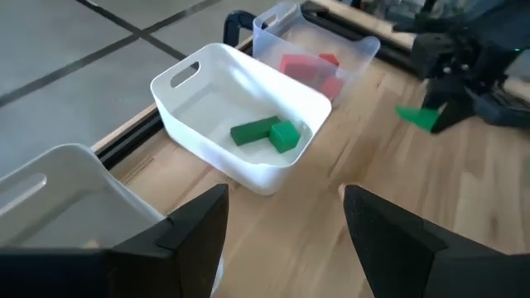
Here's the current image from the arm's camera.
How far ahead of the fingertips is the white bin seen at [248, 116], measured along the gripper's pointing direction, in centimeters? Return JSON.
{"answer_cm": 30.6}
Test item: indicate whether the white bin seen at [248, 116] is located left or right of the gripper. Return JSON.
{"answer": "left"}
